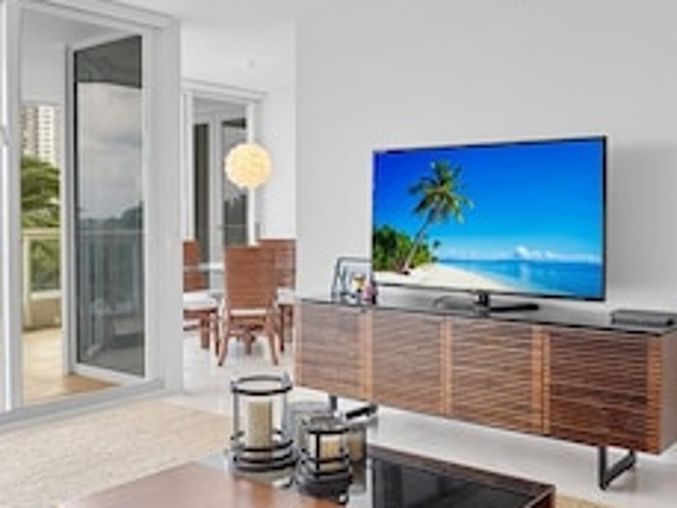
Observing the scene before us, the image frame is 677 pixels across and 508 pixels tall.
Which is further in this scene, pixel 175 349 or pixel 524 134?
pixel 175 349

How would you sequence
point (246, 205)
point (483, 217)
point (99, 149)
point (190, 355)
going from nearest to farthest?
point (483, 217) < point (99, 149) < point (190, 355) < point (246, 205)

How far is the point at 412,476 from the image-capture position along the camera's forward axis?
267 centimetres

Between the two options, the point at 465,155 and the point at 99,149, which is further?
the point at 99,149

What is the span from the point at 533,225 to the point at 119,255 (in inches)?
105

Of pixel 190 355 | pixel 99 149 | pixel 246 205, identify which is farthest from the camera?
pixel 246 205

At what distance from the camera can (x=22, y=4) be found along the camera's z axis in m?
4.38

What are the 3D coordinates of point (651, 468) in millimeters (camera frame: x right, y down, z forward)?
(1406, 953, 3704)

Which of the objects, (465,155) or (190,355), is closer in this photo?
(465,155)

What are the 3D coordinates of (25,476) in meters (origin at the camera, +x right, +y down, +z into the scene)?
(-1.37, 0.96, 3.54)

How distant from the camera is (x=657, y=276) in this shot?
3.78m

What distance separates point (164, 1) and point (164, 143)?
0.90 metres

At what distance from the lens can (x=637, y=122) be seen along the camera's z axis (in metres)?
3.79

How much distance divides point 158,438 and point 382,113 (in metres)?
2.18

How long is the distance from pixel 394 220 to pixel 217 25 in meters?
1.96

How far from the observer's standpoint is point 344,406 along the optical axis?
187 inches

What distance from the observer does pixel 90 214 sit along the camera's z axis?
5025mm

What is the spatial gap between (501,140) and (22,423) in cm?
298

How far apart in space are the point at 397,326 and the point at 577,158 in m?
1.19

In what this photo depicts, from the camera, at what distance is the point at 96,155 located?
5.00 meters

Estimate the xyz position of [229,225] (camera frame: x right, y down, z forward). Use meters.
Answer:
(-1.11, -0.30, 8.08)

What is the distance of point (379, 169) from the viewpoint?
4428 millimetres

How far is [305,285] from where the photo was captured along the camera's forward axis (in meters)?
5.02
